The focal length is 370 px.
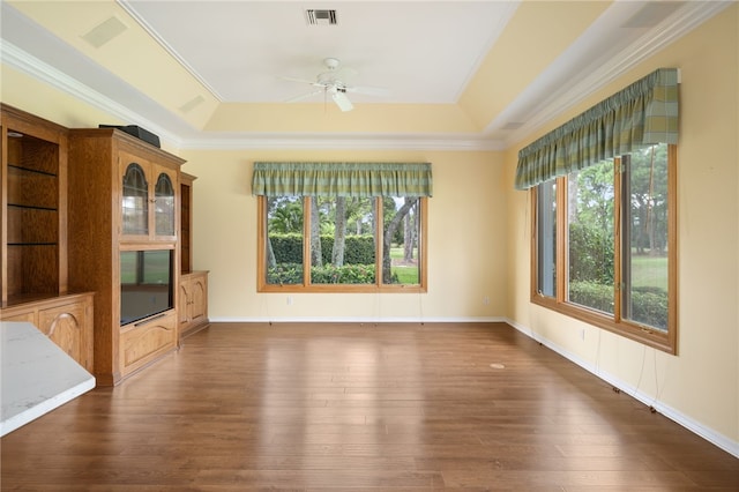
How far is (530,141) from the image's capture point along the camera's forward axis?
484 centimetres

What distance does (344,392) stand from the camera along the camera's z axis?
3.06 metres

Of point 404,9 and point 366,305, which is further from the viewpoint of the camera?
point 366,305

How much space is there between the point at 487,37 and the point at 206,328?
499 centimetres

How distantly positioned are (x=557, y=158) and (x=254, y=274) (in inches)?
171

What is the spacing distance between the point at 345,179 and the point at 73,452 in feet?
13.9

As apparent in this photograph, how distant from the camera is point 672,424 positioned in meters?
2.53

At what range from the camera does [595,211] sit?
3.64 m

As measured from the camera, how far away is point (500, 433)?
2414mm

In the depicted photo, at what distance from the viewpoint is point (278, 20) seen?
311 cm

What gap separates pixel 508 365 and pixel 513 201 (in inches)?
104

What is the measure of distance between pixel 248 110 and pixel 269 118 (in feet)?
0.93

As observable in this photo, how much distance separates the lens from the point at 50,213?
3.15 meters

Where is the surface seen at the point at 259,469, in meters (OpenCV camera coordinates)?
(-0.61, 1.23, 2.04)

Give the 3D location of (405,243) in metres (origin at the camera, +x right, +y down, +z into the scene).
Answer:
(0.57, -0.04, 5.75)

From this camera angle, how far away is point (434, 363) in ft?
12.4

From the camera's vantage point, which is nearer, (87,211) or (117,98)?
(87,211)

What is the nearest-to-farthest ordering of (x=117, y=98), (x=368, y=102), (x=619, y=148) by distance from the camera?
(x=619, y=148)
(x=117, y=98)
(x=368, y=102)

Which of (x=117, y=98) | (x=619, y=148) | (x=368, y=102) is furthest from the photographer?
(x=368, y=102)

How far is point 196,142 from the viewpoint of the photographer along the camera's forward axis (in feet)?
18.3

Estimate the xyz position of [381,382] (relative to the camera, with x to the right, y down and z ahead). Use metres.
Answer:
(0.11, 1.21, 3.26)

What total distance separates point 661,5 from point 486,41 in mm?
1356

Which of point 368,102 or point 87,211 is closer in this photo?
point 87,211
